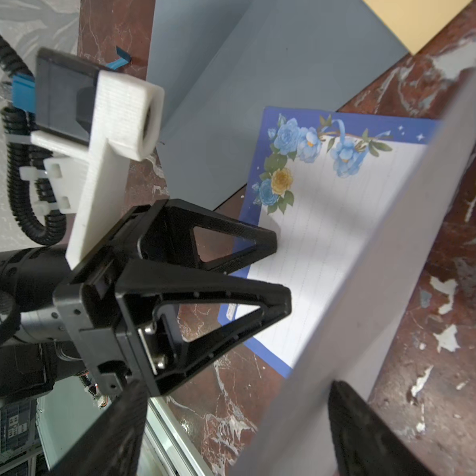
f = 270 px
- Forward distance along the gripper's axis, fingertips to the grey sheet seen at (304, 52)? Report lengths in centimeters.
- Roughly 14 centimeters.
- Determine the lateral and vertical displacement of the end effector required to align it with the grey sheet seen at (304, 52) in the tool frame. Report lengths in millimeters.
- The gripper should go 42 millimeters right and 112 millimeters up.
